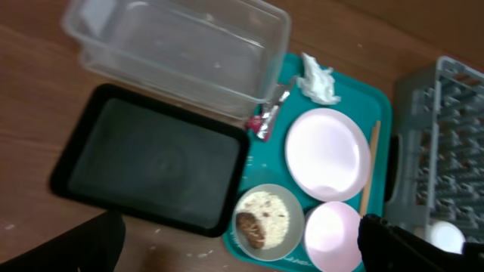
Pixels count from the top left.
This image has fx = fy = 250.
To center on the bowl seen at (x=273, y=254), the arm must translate right.
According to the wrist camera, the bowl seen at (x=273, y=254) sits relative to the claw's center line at eleven inches down.
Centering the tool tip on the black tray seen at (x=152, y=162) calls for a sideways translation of six inches to the left.
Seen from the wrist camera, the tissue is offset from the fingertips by six inches to the right.
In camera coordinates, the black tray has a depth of sixteen inches.
